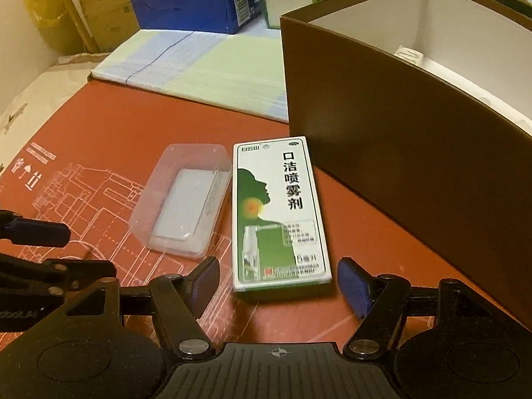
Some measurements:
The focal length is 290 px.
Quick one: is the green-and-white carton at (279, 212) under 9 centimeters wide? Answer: yes
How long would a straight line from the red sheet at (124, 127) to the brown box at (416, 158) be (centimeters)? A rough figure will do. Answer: They're about 30 centimeters apart.
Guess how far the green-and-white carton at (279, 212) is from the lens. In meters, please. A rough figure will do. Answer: Its depth is about 0.18 meters.
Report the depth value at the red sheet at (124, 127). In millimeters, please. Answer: 292 millimeters from the camera.
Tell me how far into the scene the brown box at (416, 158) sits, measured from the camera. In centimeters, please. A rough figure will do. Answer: The depth is 15 centimeters.
